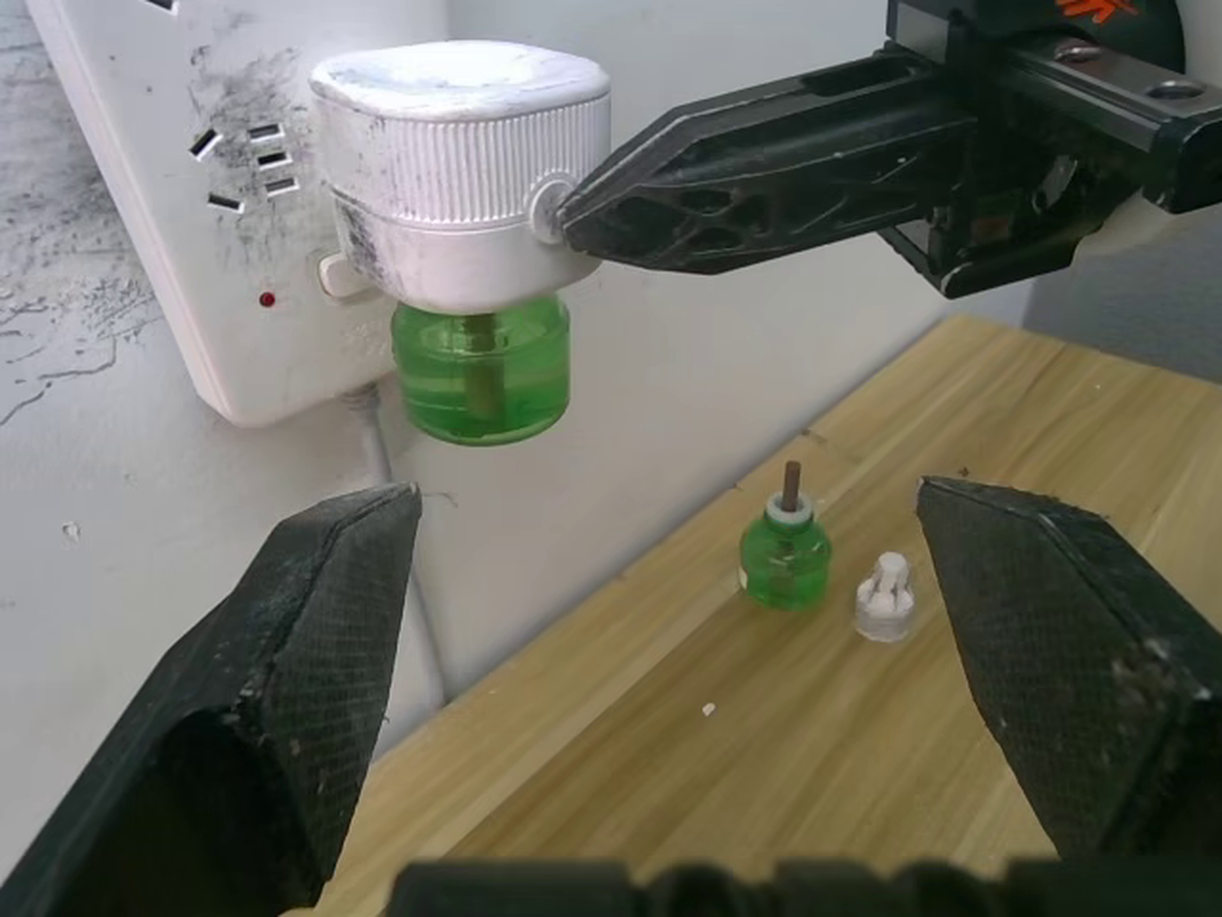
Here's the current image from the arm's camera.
Operator: To place the small white cap at (884, 597) at the horizontal centre of the image, should we move it left or right?
A: left
B: right
Robot: A: left
Operator: To get the green liquid bottle at (482, 377) over to the dark wick at (791, 467), would it have to go right or left in the image?
A: right
B: left
Robot: A: right
Operator: Does the small white cap at (884, 597) measure less than 1 cm in width?
A: No
B: Yes
Robot: A: No
Operator: To reach the dark wick at (791, 467), which is stationary, would the green liquid bottle at (482, 377) move closer to the camera or farther from the camera?
A: farther
B: closer
Robot: A: farther
Operator: Select up or down. In the frame, which way is the green liquid bottle at (482, 377) from the small white cap at (884, 597)?
A: up
B: down
Robot: A: up
